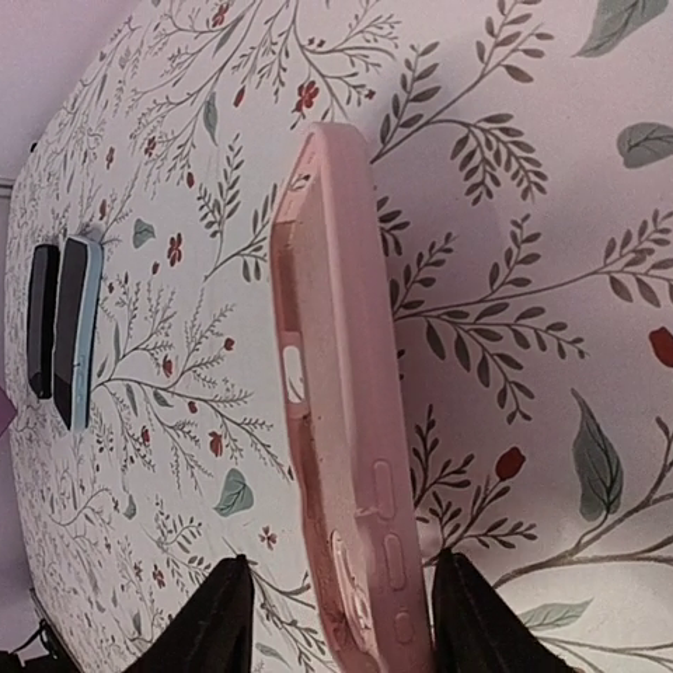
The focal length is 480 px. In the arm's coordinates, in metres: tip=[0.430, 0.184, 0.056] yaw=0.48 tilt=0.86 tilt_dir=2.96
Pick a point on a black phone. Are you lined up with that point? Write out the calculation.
Black phone: pixel (44, 267)
Going straight down, the gripper lands at: (452, 518)
Error right in the image ~ -0.404 m
Error up in the image ~ 0.137 m
Image right, in the arm's axes = (cos(yaw), sin(yaw)) = (cos(0.48), sin(0.48)) = (0.887, 0.462)
Image up, in the arm's axes = (-sin(yaw), cos(yaw)) = (-0.462, 0.887)
Move = error right * image right + error up * image up = -0.404 * (0.887, 0.462) + 0.137 * (-0.462, 0.887) = (-0.422, -0.065) m
Target = tip + move = (0.430, 0.184) + (-0.422, -0.065) = (0.008, 0.119) m
Distance to move = sqrt((-0.422)**2 + (-0.065)**2) = 0.427 m
Lined up (within 0.02 m)? 0.427 >= 0.02, so no
